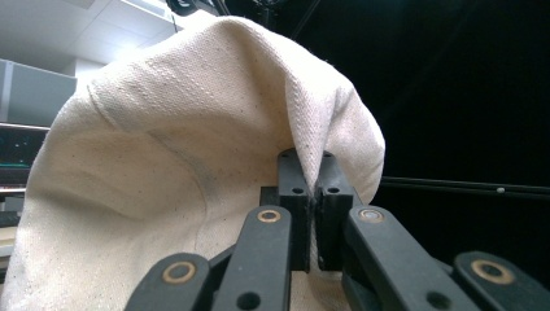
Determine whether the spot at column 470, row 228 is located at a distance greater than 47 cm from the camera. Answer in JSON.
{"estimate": true}
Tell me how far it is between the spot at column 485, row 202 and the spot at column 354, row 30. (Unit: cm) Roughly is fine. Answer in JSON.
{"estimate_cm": 87}
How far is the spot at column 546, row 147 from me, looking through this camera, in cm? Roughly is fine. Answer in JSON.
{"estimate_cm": 88}
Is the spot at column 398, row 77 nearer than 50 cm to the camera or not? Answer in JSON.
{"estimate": false}
